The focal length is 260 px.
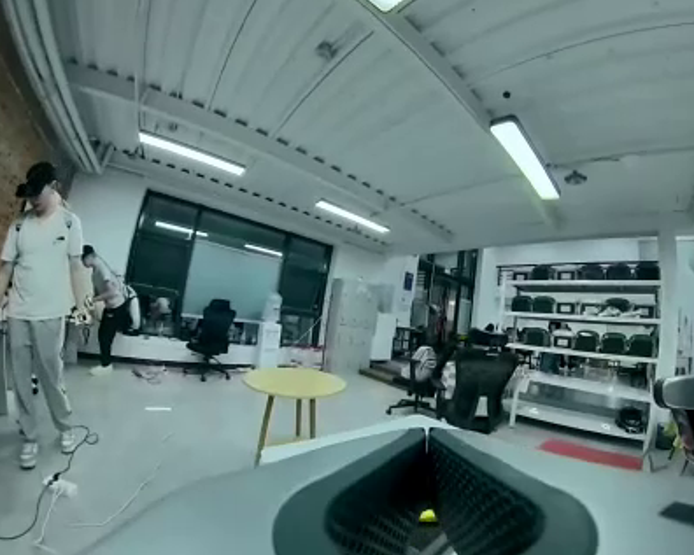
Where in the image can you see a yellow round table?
(293, 386)

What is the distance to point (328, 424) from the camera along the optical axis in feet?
8.59

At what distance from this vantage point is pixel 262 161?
354.8cm

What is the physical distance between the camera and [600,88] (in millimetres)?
1100

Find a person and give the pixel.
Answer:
[35,303]

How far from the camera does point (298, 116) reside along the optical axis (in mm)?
2507

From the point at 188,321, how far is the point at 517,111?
524.5 cm

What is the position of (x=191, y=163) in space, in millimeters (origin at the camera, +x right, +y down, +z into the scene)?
(-2387, -1691, 3833)

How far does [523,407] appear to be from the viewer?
2.64 meters

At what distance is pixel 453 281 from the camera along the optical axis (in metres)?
5.34

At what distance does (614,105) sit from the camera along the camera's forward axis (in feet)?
3.75

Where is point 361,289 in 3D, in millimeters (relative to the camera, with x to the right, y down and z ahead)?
(289, 245, 5351)

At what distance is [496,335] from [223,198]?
4633mm

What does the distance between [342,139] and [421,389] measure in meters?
2.96

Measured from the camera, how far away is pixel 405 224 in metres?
4.51

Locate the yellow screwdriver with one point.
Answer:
[424,515]

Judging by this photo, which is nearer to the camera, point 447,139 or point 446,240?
point 447,139

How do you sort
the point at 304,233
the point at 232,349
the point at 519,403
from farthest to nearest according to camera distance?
the point at 304,233 > the point at 232,349 > the point at 519,403

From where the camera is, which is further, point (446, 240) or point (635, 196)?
point (446, 240)

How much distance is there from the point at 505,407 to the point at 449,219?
119.25 inches
